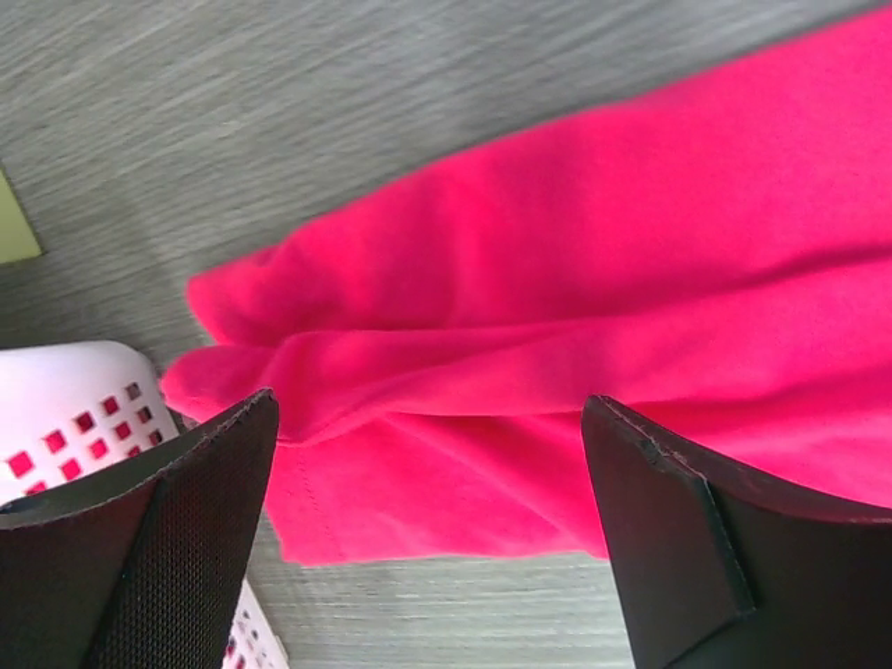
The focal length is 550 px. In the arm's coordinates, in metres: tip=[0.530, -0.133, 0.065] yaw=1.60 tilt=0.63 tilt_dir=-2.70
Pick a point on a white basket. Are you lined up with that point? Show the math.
White basket: pixel (81, 404)
Where the gripper would land if lowered vertically: (446, 388)
Offset right in the picture ~ -0.126 m
Offset up in the picture ~ -0.016 m
Picture right, in the arm's axes = (cos(yaw), sin(yaw)) = (cos(1.60), sin(1.60)) = (-0.029, 1.000)
Picture up, in the arm's axes = (-sin(yaw), cos(yaw)) = (-1.000, -0.029)
Move = offset right * picture right + offset up * picture up = -0.126 * (-0.029, 1.000) + (-0.016) * (-1.000, -0.029) = (0.020, -0.126) m
New position = tip + move = (0.530, -0.133) + (0.020, -0.126) = (0.550, -0.259) m
Length of the move = sqrt(0.020**2 + (-0.126)**2) = 0.128 m
Lined up (within 0.02 m)? 0.128 >= 0.02, so no
